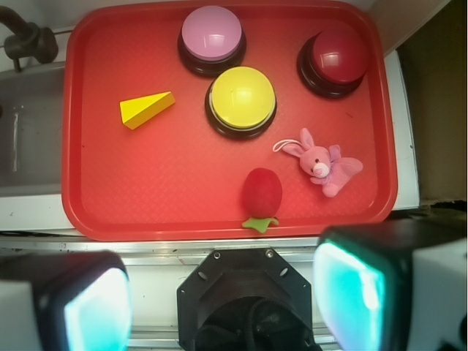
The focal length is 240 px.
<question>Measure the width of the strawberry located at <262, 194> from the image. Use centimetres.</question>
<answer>4.2cm, roughly.</answer>
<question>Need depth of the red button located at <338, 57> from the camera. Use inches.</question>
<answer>10.8in or so.</answer>
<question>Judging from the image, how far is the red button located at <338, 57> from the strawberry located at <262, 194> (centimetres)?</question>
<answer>Looks like 18.6cm.</answer>
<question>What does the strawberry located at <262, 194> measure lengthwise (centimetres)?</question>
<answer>Best guess, 7.2cm.</answer>
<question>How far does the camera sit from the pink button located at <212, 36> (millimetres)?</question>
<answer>About 270mm.</answer>
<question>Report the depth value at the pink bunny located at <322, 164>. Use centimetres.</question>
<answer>It's about 26.2cm away.</answer>
